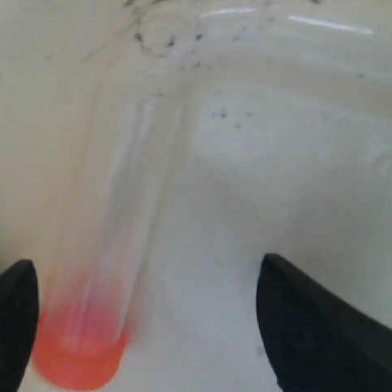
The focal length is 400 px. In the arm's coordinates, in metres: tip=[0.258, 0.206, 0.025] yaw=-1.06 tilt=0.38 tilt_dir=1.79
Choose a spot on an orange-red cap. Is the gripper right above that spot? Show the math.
Orange-red cap: pixel (80, 350)
Where the gripper would land: (167, 258)
Offset right in the image ≈ -0.022 m
Offset up in the image ≈ -0.029 m
Image right, in the arm's axes = (cos(yaw), sin(yaw)) = (cos(-1.06), sin(-1.06)) = (0.489, -0.872)
Image up, in the arm's axes = (-sin(yaw), cos(yaw)) = (0.872, 0.489)
Move = offset right × image right + offset up × image up = -0.022 × (0.489, -0.872) + (-0.029) × (0.872, 0.489) = (-0.036, 0.005) m
Goal = tip + move = (0.258, 0.206) + (-0.036, 0.005) = (0.222, 0.211) m
Length of the move = √((-0.036)² + 0.005²) = 0.036 m
Lined up (within 0.02 m)? 0.036 ≥ 0.02, so no
